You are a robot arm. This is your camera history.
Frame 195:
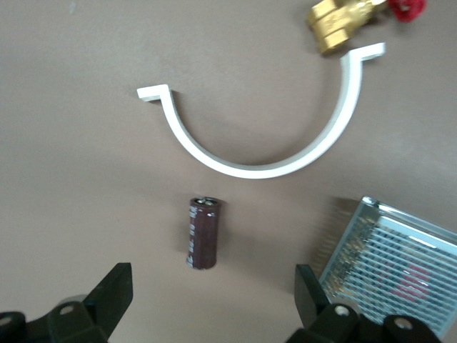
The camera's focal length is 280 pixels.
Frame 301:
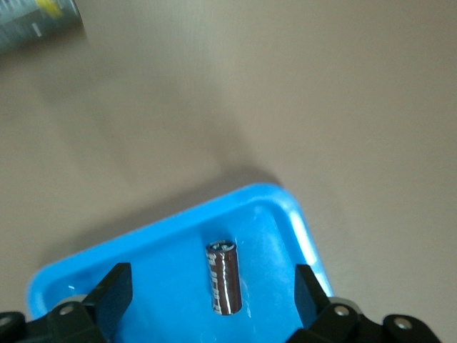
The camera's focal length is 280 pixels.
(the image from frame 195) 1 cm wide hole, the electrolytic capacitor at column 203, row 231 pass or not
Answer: No
